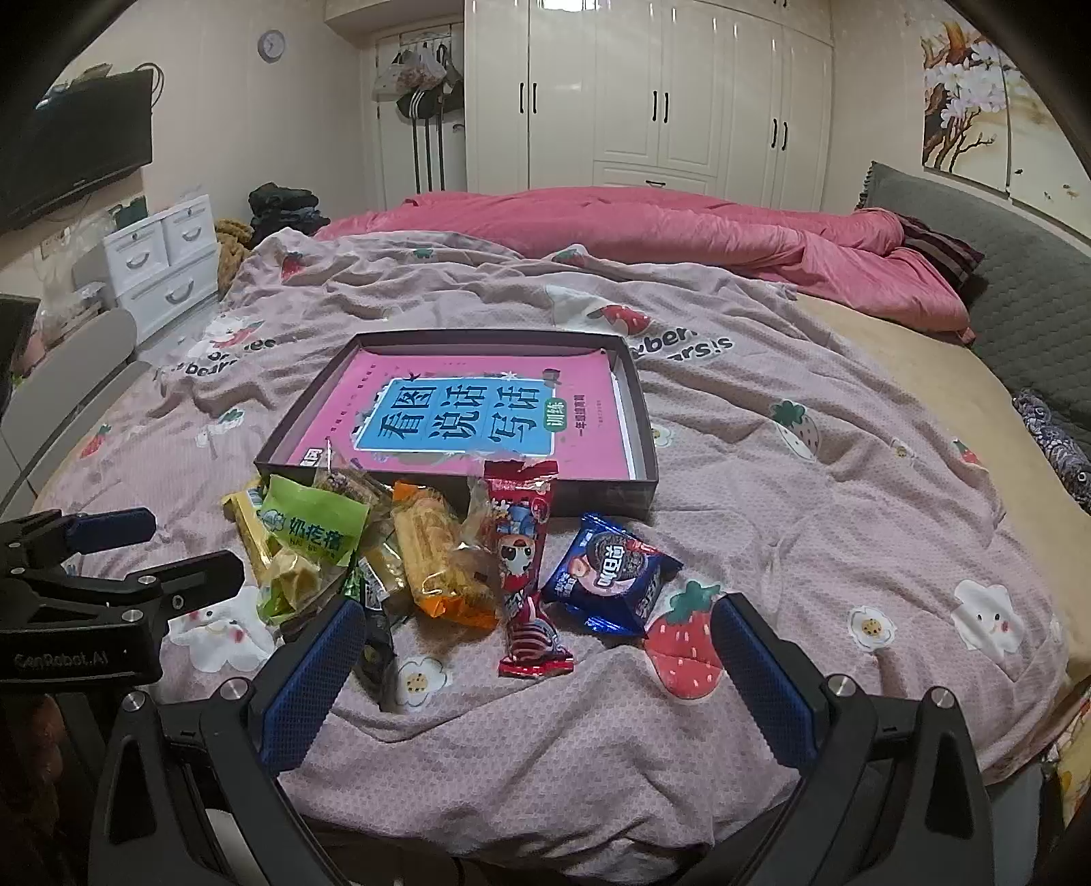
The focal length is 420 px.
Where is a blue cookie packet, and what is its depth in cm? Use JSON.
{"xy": [607, 579], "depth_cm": 22.0}
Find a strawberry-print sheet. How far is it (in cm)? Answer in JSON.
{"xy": [812, 490], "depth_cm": 28.6}
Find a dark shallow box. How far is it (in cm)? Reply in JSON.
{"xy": [626, 496], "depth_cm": 27.4}
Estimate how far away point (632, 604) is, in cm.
21.0
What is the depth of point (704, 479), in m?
0.303
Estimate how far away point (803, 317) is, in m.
0.493
